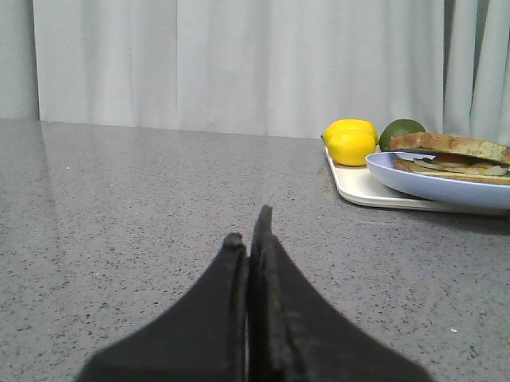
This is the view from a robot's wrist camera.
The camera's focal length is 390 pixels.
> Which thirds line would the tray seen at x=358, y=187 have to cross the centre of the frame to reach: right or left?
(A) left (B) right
A
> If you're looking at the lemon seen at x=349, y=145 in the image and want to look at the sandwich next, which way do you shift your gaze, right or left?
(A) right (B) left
A
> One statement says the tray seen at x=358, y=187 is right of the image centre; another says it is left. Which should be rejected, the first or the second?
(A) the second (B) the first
A
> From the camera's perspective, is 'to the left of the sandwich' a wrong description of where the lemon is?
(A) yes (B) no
B
